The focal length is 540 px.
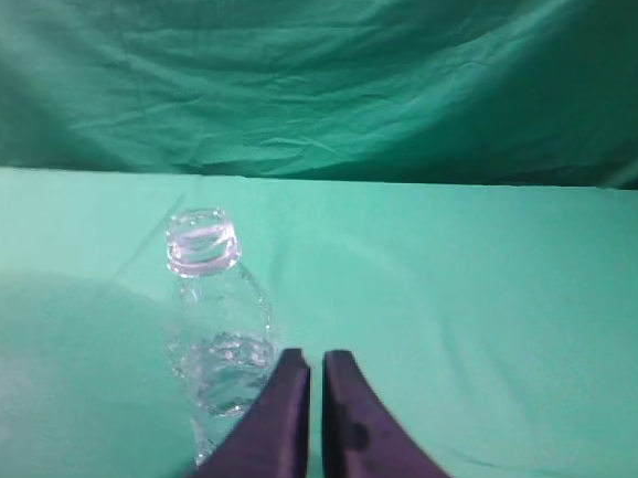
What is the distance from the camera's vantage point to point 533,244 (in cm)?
46.0

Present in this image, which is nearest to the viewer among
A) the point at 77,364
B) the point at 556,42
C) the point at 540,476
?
the point at 540,476

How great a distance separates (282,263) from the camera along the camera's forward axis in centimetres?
44.8

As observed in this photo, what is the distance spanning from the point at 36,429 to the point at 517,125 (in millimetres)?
484

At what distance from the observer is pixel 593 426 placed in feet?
1.03

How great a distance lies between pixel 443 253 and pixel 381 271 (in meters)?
0.06

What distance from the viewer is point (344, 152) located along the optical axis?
573 mm

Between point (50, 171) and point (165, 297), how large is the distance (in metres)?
0.27

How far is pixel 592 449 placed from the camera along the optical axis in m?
0.30

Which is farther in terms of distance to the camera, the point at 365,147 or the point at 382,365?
the point at 365,147

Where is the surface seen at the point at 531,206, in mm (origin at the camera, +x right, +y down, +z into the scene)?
(199, -30, 510)

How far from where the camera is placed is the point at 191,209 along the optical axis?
51.8cm

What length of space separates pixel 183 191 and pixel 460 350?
1.047 ft

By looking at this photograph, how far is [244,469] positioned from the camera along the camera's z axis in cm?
7.3

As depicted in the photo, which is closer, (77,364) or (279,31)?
(77,364)

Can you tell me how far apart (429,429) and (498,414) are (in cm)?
4.3

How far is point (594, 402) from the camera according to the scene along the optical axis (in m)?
0.33

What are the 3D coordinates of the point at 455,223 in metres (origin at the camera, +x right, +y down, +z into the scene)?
(0.123, -0.014, 0.491)

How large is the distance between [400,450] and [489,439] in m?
0.26

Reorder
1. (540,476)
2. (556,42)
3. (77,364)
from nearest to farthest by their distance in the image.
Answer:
1. (540,476)
2. (77,364)
3. (556,42)

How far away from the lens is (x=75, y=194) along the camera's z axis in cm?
53.8

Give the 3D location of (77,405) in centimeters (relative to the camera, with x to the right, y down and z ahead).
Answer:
(-14.7, 10.1, 33.4)

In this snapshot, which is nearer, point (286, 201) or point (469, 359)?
point (469, 359)
